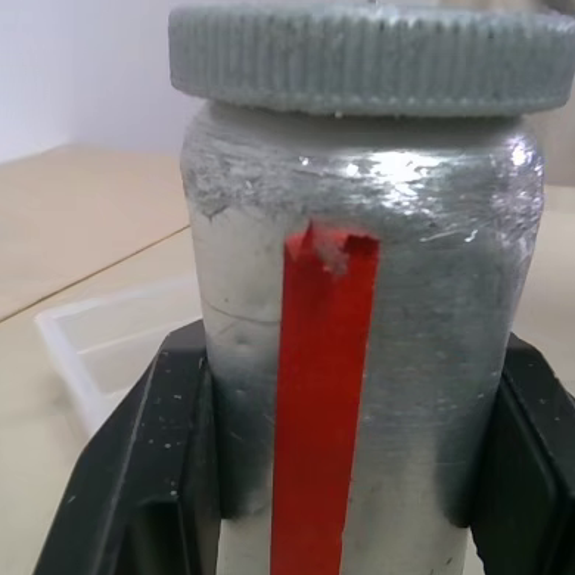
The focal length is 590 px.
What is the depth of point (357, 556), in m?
0.07
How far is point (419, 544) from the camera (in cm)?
7.6
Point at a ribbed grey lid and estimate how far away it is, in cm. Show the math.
Pixel: (373, 55)
Edge pixels: (375, 3), (375, 115)
Size in pixels = 115 - 3 = 112 px
True size ≈ 1.0 cm
Depth = focal length * true size / size in pixels = 590 * 1.0 / 112 = 5.3 cm
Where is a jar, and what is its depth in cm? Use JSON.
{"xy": [326, 387], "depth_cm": 6.1}
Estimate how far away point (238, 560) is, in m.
0.08
